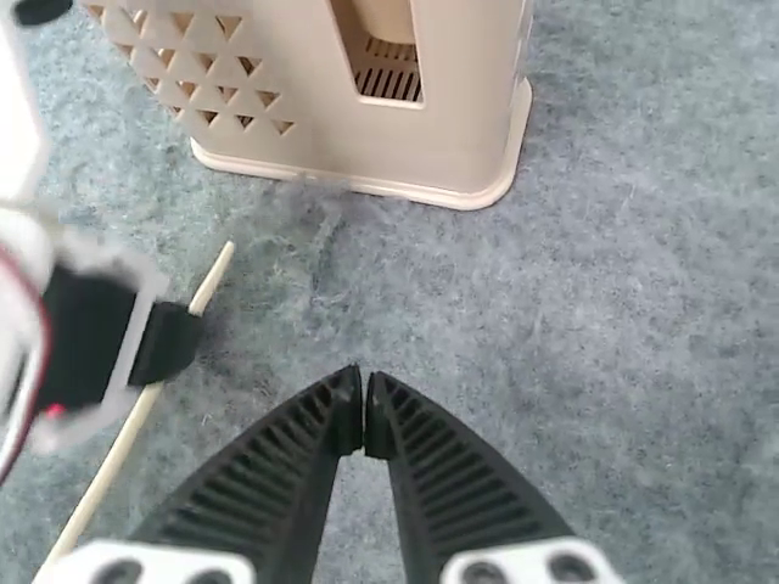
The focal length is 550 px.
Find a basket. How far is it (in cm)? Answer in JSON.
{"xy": [366, 122], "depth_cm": 17.9}
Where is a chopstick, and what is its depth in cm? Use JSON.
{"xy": [123, 439], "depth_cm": 19.7}
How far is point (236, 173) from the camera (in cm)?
23.1
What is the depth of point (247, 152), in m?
0.220
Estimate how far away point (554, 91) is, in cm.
22.5
